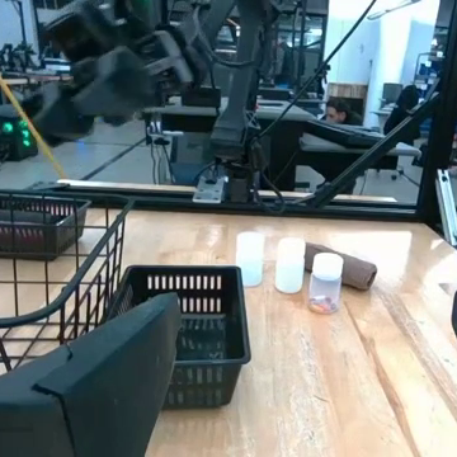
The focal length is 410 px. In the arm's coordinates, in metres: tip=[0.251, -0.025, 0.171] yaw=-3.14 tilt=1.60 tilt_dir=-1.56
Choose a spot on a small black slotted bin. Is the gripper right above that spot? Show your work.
Small black slotted bin: pixel (189, 331)
Going straight down, the gripper lands: below the image
Offset right in the image ≈ -0.089 m
Offset up in the image ≈ 0.255 m
Image right, in the arm's axes = (cos(yaw), sin(yaw)) = (cos(-3.14), sin(-3.14)) = (-1.000, -0.002)
Image up, in the arm's axes = (-sin(yaw), cos(yaw)) = (0.002, -1.000)
Move = offset right × image right + offset up × image up = -0.089 × (-1.000, -0.002) + 0.255 × (0.002, -1.000) = (0.090, -0.255) m
New position = tip + move = (0.251, -0.025) + (0.090, -0.255) = (0.341, -0.280) m
Distance to move = √(0.090² + (-0.255)²) = 0.270 m
Lined up (within 0.02 m)? 0.270 ≥ 0.02, so no
